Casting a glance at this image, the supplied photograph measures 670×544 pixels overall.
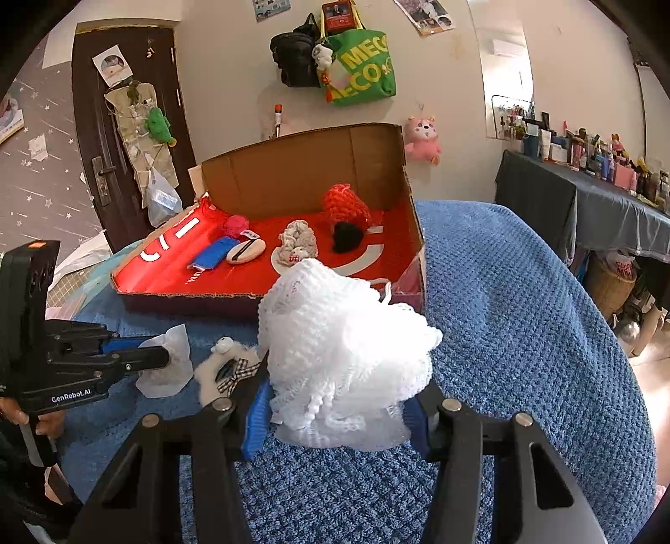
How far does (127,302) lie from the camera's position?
249 millimetres

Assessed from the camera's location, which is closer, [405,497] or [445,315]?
[405,497]

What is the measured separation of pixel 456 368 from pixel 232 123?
161.0 cm

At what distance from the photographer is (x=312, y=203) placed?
0.41m

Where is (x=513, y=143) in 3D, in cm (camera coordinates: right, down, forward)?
(87.9, -73.0, 88.6)

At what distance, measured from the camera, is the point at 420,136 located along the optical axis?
3.201 feet

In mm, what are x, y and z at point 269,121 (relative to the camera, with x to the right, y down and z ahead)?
(-364, -923, 1150)

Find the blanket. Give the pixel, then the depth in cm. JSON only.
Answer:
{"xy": [523, 314], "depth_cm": 17.7}

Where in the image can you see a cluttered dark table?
[586,188]

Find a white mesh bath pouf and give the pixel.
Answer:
(344, 347)

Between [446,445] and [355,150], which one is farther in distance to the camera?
[355,150]

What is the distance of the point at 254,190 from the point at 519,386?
450 millimetres

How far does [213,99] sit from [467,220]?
1.59 metres

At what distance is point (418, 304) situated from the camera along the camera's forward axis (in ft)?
0.55

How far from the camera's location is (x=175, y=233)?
351 mm

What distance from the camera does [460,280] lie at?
226mm

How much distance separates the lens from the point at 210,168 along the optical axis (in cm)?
39.1

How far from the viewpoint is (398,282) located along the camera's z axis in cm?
15.5

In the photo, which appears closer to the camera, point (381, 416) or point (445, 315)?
point (381, 416)

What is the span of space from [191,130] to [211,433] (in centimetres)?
184.8
